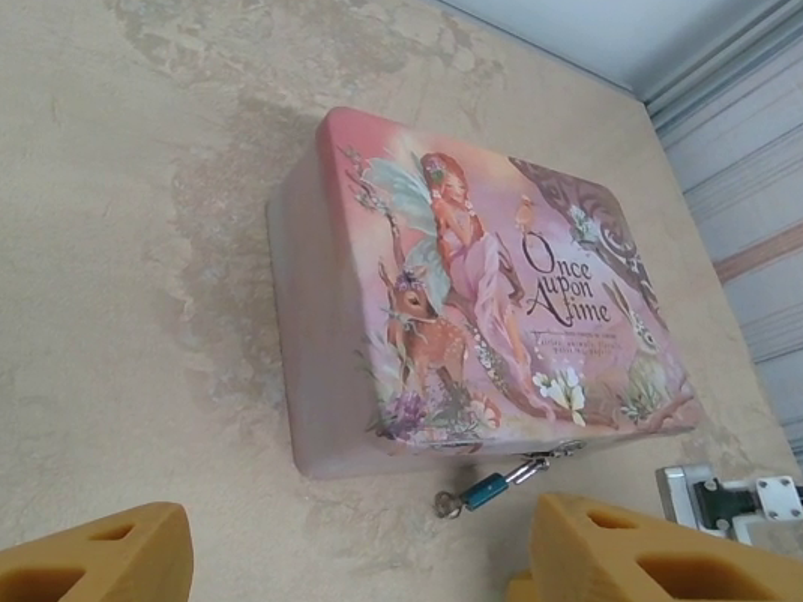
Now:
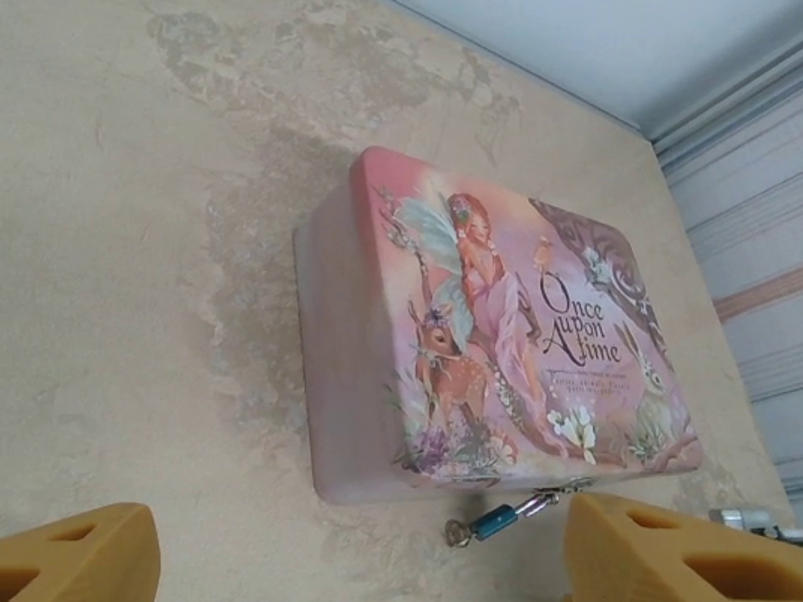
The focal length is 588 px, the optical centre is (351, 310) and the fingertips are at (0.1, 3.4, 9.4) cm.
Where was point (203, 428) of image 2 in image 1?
[174, 406]
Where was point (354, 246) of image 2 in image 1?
[322, 211]
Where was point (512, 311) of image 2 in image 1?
[492, 272]
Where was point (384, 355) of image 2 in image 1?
[354, 319]
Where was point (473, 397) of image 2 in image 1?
[451, 360]
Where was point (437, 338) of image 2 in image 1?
[411, 301]
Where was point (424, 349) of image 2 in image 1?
[396, 312]
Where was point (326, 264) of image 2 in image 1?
[297, 233]
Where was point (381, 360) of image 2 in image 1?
[351, 325]
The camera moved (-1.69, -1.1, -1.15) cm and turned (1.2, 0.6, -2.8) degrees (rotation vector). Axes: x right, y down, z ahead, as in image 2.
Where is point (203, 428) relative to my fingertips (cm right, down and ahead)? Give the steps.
Match in image 1: (174, 406)
Lens distortion: small
Without the rotation = (174, 406) rotated by (-1.2, -0.6, 2.8) degrees = (162, 410)
Parallax in x = 162 - 203 = -41 px
Pixels from centre = 162 - 351 = -189 px
Depth = (focal length × move right - pixels from centre × move ahead) / parallax = (588 × (-1.69) - (-189) × (-1.15)) / (-41) = (-993.72 - 217.35) / (-41) = -1211.07 / (-41) = 29.5 cm
Right of the camera = (x - centre x) × depth / focal length = (203 - 351) × 29.5 / 588 = -7.4 cm
Down from the camera = (y - centre y) × depth / focal length = (428 - 310) × 29.5 / 588 = 5.9 cm
Offset = (right, down, depth) - fingertips = (-7.4, 5.9, 29.5) - (0.1, 3.4, 9.4) = (-7.5, 2.5, 20.1) cm
Would closing now pinch that exact spot? no
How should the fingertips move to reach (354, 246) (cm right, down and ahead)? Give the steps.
Match in image 1: (322, 211)
Lens distortion: small
Without the rotation = (322, 211) rotated by (-1.2, -0.6, 2.8) degrees = (320, 222)
Parallax in x = 320 - 354 = -34 px
Pixels from centre = 320 - 351 = -31 px
Depth = (focal length × move right - pixels from centre × move ahead) / parallax = (588 × (-1.69) - (-31) × (-1.15)) / (-34) = (-993.72 - 35.65) / (-34) = -1029.37 / (-34) = 30.3 cm
Right of the camera = (x - centre x) × depth / focal length = (354 - 351) × 30.3 / 588 = 0.2 cm
Down from the camera = (y - centre y) × depth / focal length = (246 - 310) × 30.3 / 588 = -3.3 cm
Offset = (right, down, depth) - fingertips = (0.2, -3.3, 30.3) - (0.1, 3.4, 9.4) = (0.1, -6.7, 20.9) cm
Would closing now pinch that exact spot? no
